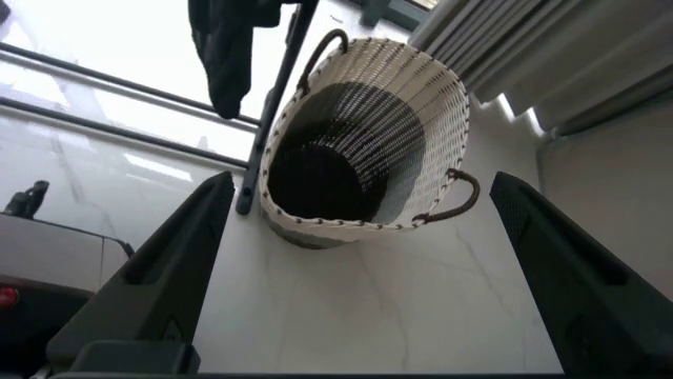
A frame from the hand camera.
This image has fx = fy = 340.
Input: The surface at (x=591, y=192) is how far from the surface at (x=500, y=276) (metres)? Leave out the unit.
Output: 0.528
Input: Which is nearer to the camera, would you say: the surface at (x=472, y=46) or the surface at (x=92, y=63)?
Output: surface at (x=92, y=63)
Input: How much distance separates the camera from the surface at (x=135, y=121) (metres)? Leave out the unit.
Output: 0.972
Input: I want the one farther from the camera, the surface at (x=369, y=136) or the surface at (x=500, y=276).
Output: surface at (x=500, y=276)
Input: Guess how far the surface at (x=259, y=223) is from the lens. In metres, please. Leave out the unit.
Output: 1.006
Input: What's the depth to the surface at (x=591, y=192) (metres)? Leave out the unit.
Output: 1.345
